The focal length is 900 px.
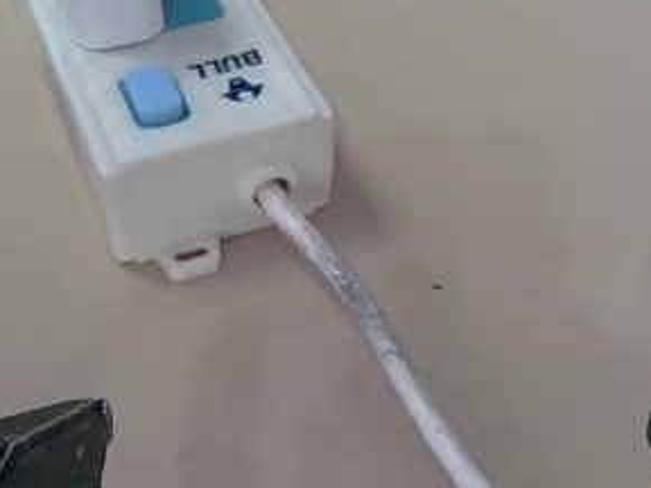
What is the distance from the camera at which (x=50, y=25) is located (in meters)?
0.23

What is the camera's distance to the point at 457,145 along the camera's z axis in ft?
0.88

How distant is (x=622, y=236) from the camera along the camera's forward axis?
25.1cm

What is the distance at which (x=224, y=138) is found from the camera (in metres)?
0.20

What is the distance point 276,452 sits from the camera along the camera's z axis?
19.4cm

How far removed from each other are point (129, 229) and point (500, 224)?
102mm

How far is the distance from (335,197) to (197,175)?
0.182ft

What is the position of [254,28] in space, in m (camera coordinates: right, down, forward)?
(-0.018, -0.054, 0.230)

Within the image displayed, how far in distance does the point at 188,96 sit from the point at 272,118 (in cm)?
2.1

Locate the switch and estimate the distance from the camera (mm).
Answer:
[152, 98], 205 mm

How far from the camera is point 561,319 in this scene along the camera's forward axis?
228 mm

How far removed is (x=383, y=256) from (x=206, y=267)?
0.152 ft

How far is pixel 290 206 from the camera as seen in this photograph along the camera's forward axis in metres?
0.22

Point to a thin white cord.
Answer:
(448,459)

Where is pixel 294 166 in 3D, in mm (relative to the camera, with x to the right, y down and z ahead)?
(-7, -18, 217)

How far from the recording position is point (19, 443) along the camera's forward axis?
0.245 ft
